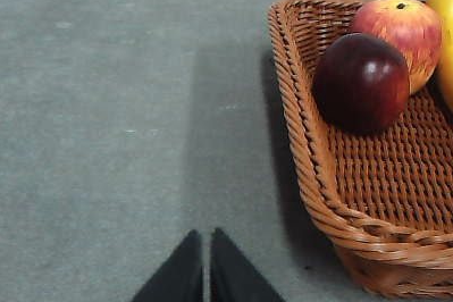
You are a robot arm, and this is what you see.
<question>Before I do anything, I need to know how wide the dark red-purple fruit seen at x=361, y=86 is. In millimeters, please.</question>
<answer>About 61 mm.</answer>
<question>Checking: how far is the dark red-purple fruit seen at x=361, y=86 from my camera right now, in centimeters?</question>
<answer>33 cm or so.</answer>
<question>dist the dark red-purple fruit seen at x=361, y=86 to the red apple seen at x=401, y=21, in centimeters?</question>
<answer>I get 7 cm.</answer>
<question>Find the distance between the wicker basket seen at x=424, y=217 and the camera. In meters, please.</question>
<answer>Roughly 0.29 m from the viewpoint.</answer>
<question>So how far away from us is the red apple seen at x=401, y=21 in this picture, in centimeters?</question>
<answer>Looks like 37 cm.</answer>
